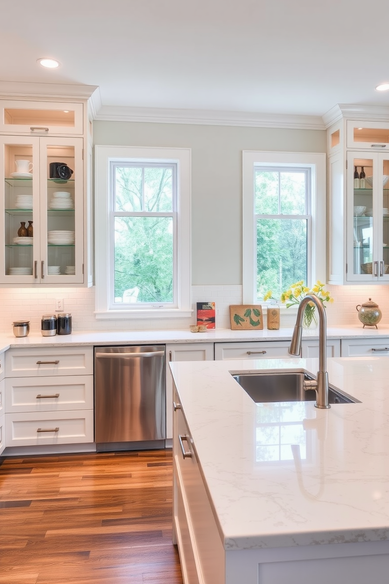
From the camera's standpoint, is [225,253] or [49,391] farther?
[225,253]

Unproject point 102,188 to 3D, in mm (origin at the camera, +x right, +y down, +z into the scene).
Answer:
(-809, -904, 4061)

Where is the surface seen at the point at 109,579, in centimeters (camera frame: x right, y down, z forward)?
(-39, 132, 212)

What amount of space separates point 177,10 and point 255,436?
2303 millimetres

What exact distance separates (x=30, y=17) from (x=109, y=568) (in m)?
2.92

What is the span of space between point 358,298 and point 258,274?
39.4 inches

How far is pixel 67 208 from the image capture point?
3.71 m

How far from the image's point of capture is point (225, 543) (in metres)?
0.82

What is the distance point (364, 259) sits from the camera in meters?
4.09

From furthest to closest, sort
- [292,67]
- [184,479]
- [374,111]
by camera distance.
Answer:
1. [374,111]
2. [292,67]
3. [184,479]

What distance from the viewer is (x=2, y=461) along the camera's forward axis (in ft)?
11.4

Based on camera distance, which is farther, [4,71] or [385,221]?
[385,221]

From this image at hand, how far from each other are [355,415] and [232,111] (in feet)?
10.9

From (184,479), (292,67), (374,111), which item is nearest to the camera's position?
(184,479)

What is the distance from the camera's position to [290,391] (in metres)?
2.17

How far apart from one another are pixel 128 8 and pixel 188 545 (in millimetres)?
2619

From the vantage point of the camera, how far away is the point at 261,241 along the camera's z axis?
14.4ft

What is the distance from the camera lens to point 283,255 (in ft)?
14.5

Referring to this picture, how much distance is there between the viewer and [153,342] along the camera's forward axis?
3585 millimetres

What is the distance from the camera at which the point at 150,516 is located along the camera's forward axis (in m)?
2.67

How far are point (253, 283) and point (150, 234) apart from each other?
3.44 ft

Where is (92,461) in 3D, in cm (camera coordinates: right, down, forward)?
(-76, 127, 347)

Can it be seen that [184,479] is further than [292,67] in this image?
No
